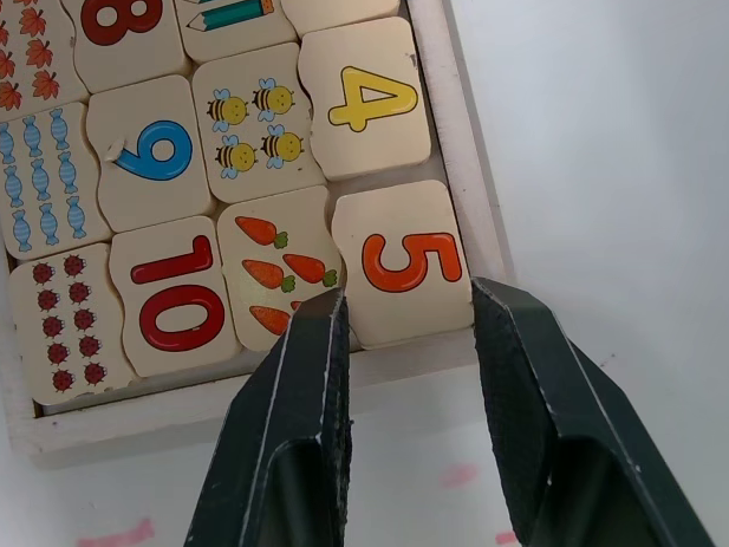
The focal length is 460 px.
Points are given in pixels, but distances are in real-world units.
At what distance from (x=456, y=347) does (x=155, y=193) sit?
0.081 m

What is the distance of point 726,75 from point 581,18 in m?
0.035

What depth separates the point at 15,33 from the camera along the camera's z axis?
4.48 inches

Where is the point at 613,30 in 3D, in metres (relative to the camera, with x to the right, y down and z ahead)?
(0.058, -0.057, 0.105)

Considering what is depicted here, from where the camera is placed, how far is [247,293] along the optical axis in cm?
10.8

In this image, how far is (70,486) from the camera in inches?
4.53

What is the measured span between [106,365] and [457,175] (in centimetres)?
9.6

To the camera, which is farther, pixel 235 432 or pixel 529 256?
pixel 529 256

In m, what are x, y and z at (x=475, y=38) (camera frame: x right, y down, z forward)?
(0.026, -0.055, 0.107)

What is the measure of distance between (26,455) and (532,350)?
0.126 meters

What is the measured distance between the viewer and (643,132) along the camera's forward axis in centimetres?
10.5

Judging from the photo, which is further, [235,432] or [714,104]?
[714,104]

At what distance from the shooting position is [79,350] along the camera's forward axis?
111mm

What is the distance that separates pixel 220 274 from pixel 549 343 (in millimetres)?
74

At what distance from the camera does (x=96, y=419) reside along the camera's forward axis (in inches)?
4.44

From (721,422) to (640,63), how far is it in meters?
0.084

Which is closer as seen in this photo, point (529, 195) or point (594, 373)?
point (594, 373)

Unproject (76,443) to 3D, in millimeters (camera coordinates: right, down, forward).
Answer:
(-73, 43, 114)

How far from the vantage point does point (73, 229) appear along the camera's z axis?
4.40 inches

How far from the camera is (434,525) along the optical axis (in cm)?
10.8

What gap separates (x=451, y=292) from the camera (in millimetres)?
100
